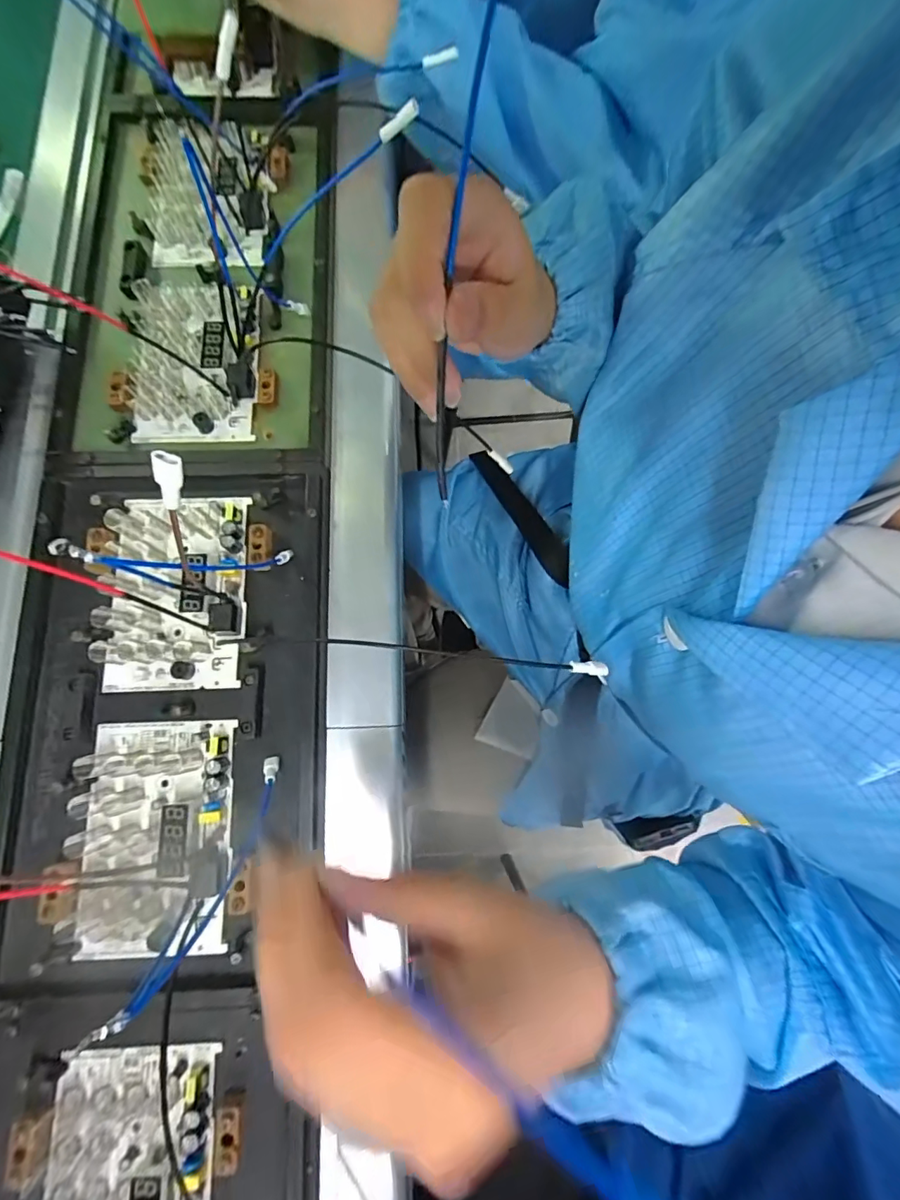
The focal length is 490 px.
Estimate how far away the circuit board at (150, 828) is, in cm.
29.5
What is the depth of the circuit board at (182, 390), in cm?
36.1
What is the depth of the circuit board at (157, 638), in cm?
33.0
